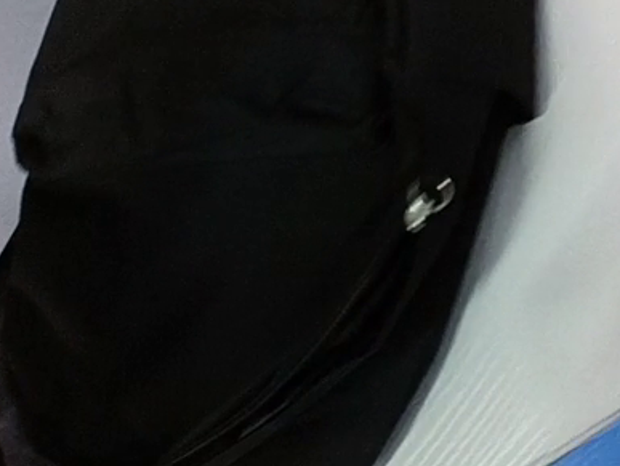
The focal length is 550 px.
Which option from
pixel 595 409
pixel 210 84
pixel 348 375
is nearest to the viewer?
pixel 595 409

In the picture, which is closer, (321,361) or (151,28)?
(321,361)

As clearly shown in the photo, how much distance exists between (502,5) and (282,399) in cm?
18.5

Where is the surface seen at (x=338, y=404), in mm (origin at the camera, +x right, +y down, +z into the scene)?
(11, 69, 216)

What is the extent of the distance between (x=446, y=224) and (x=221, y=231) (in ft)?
0.35

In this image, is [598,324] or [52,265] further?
[52,265]

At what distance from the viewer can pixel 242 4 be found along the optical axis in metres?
0.25

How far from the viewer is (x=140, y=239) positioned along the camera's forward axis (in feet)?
0.91

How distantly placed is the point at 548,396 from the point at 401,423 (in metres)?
0.07

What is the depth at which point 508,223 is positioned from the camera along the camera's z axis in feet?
0.71

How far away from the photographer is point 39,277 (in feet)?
0.97

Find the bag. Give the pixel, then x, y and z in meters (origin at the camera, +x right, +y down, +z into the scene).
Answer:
(245,162), at (-0.030, -0.033, 0.255)

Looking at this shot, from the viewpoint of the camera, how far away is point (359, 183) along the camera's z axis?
0.23 metres

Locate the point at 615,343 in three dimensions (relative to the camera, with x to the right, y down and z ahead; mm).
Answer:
(110, 41, 176)

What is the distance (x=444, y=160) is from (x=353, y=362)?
0.08 m

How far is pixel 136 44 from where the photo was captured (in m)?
0.28

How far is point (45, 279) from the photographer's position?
11.59 inches

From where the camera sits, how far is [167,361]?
26.3 centimetres
